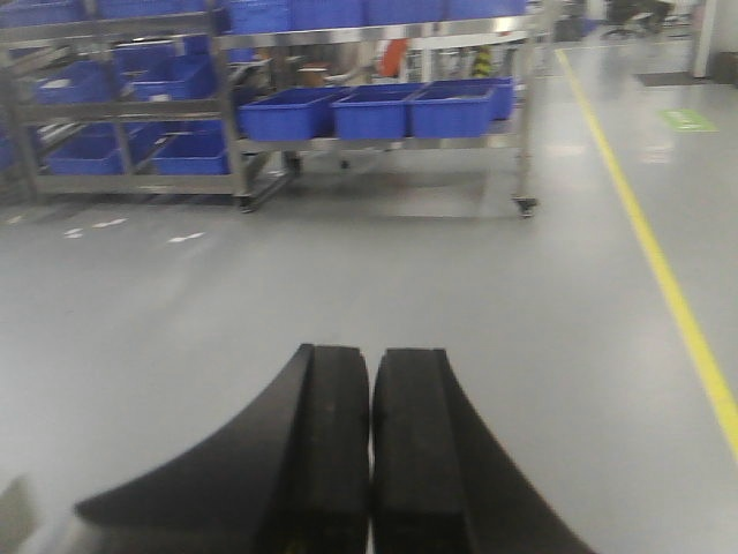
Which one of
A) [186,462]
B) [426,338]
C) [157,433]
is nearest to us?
[186,462]

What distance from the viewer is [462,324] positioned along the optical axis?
6.066ft

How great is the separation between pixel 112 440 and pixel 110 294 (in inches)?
32.75

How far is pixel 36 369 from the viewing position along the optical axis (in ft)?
6.265

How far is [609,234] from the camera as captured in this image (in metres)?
2.327

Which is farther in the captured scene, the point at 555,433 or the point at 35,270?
the point at 35,270

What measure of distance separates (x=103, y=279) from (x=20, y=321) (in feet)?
1.104

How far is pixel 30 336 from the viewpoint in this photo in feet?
6.839

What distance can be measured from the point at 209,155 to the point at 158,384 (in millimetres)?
1676

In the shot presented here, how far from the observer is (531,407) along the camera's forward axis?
1.498 meters

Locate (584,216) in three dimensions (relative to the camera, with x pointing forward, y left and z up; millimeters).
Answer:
(2519, -1005, 155)

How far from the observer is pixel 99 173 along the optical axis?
305.2cm

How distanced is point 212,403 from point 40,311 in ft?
3.291

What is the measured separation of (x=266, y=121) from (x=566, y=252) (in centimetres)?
141.9

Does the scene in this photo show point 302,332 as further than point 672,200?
No

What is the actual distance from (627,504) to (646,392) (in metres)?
0.406

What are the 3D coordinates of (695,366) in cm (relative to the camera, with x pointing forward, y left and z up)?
(163.2, -96.7, -32.7)

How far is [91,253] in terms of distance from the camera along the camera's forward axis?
8.589ft

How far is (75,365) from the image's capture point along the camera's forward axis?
1.891 metres

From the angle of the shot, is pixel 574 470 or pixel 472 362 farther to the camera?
pixel 472 362

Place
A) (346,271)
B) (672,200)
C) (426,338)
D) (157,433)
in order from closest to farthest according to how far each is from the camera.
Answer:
(157,433), (426,338), (346,271), (672,200)

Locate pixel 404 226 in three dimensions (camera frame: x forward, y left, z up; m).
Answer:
(2.699, -0.230, 0.118)

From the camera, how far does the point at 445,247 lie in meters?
2.386
